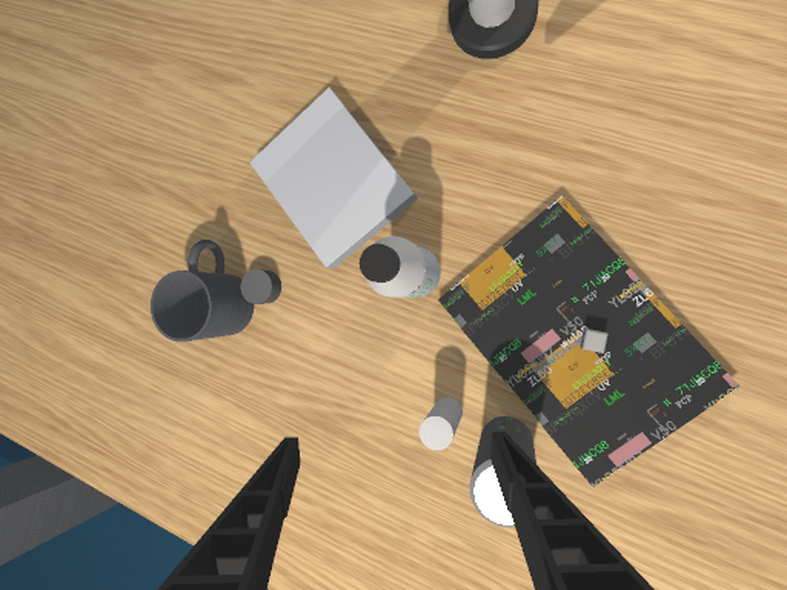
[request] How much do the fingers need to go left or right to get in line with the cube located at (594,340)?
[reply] right by 18.9 cm
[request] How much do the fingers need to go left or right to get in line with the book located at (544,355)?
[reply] right by 15.3 cm
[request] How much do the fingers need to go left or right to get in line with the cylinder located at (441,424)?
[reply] right by 4.7 cm
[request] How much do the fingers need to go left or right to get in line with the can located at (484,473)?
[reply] right by 7.2 cm
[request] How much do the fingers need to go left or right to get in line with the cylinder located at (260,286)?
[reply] left by 14.5 cm
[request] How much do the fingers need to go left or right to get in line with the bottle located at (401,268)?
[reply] right by 1.0 cm
